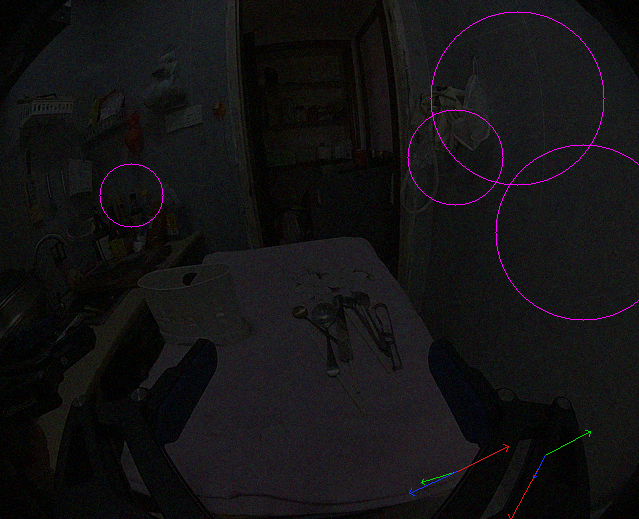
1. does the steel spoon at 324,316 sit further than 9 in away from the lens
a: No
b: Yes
b: Yes
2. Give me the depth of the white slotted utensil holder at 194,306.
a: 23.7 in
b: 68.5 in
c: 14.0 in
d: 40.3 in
c: 14.0 in
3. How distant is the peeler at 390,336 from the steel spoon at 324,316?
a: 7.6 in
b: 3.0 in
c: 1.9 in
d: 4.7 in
d: 4.7 in
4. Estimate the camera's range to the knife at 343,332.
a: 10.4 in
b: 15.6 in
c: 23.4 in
b: 15.6 in
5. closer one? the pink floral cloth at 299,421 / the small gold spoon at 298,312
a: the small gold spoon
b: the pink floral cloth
b: the pink floral cloth
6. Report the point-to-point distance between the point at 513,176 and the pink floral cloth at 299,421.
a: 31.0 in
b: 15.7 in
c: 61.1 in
a: 31.0 in
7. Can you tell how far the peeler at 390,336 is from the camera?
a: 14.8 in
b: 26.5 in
a: 14.8 in
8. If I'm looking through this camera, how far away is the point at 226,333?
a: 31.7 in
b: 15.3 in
b: 15.3 in
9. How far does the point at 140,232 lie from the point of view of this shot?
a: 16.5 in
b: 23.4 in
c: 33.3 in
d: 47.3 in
c: 33.3 in
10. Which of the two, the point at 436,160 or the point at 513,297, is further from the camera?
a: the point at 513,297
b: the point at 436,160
b: the point at 436,160
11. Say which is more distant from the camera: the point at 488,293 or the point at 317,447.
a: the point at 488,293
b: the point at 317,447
a: the point at 488,293
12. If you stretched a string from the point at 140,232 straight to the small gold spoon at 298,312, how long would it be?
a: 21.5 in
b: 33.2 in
b: 33.2 in
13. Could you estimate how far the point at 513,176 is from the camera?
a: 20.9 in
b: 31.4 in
a: 20.9 in
